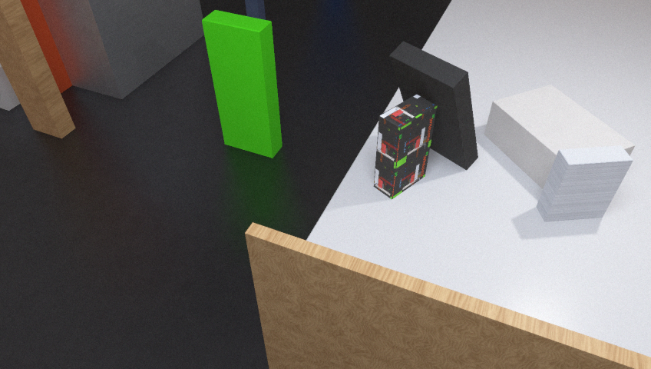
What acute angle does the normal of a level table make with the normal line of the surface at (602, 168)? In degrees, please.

90

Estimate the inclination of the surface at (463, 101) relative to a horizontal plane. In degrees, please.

90

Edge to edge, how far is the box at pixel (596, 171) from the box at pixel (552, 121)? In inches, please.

0.3

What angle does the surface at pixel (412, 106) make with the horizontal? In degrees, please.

0

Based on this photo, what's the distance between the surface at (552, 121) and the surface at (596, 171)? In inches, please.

6.8

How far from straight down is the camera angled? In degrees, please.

46

